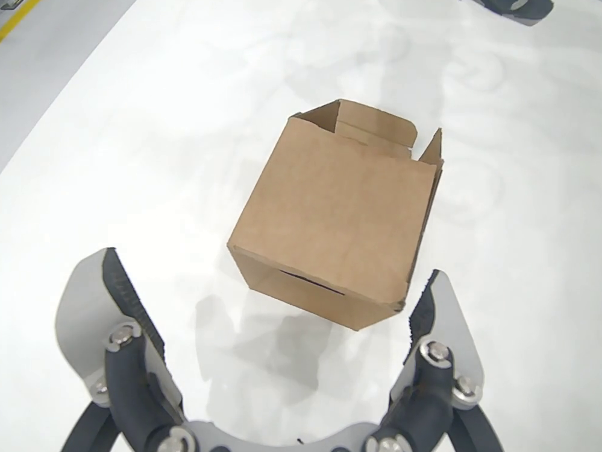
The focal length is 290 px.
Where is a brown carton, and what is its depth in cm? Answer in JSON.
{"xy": [337, 218], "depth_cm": 13.2}
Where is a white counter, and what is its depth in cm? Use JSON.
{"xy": [95, 145], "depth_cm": 24.4}
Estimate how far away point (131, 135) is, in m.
0.247
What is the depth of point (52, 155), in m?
0.241
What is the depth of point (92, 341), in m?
0.075
